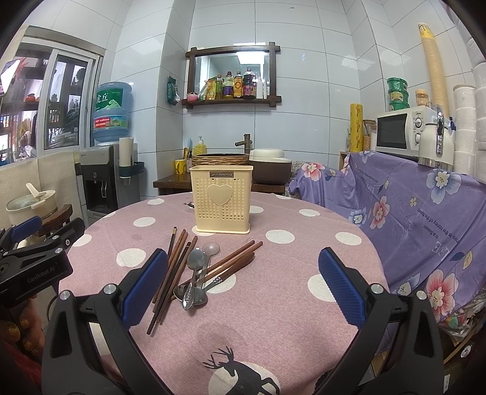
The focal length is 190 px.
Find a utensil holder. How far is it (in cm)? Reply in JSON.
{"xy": [221, 190], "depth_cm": 41.2}
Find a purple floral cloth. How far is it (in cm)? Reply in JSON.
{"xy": [402, 211], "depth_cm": 52.3}
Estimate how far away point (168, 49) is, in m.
0.94
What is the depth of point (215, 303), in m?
0.23
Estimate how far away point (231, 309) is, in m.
0.22
